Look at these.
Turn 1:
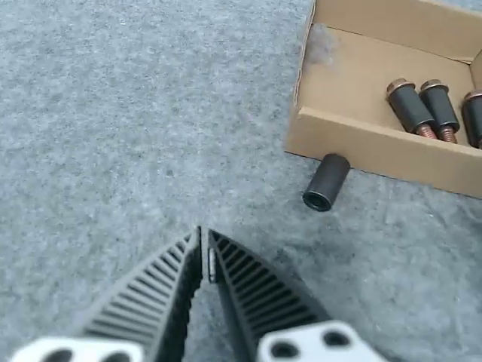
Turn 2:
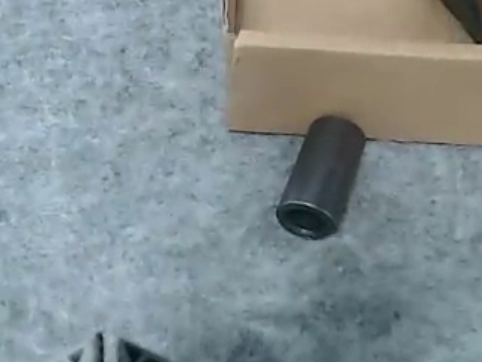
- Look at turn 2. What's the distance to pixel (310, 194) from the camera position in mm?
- Around 190 millimeters
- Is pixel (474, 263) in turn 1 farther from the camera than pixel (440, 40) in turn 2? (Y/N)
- N
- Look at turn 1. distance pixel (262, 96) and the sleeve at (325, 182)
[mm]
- Around 82 millimeters
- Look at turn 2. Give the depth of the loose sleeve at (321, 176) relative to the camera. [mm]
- Around 194 millimeters
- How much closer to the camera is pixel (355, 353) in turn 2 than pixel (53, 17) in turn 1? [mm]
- 75 millimeters
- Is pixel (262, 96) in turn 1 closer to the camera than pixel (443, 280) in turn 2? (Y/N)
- N
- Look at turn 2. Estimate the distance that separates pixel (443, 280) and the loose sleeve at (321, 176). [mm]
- Around 45 millimeters
